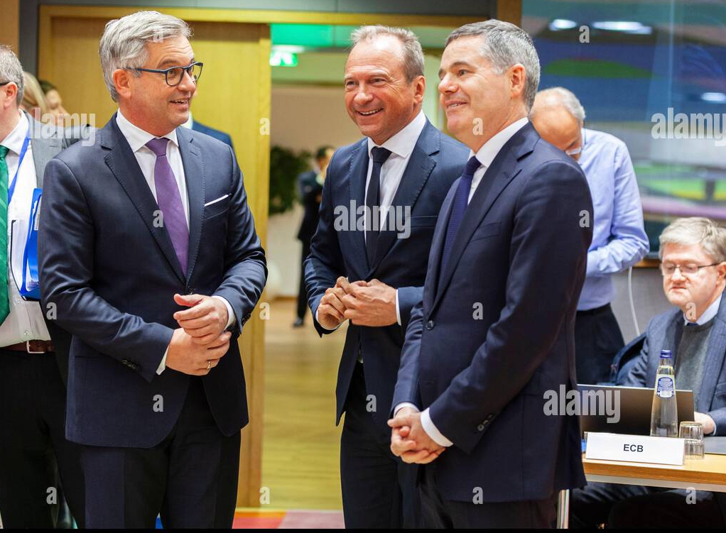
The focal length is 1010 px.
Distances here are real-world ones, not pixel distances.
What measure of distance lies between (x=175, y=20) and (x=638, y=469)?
1802 millimetres

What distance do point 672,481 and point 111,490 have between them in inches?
60.5

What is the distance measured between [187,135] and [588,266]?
1859 millimetres

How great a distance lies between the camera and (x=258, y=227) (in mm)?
5659

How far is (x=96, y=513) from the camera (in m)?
2.67

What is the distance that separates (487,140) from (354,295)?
0.59m

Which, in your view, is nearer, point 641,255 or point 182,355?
point 182,355

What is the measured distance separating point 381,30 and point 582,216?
963 mm

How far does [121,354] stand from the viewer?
102 inches

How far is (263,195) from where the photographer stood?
223 inches

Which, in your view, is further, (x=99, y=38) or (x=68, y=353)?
(x=99, y=38)

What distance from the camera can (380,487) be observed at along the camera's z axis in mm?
2911

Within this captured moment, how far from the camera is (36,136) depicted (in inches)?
131

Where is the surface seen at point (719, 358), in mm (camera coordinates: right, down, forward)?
(1173, 302, 3330)

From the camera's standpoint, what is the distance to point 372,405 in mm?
2847

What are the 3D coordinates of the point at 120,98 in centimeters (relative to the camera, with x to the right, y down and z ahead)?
(-66, -46, 276)

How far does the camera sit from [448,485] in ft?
7.77

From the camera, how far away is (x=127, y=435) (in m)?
2.64

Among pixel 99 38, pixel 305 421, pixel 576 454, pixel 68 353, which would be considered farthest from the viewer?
pixel 305 421

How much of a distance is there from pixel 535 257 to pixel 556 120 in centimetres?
196

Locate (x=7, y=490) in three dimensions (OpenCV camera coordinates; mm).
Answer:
(-1121, 705, 3214)

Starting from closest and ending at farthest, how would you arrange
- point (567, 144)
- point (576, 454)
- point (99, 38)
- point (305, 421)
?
point (576, 454) < point (567, 144) < point (99, 38) < point (305, 421)

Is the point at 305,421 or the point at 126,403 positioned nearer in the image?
the point at 126,403
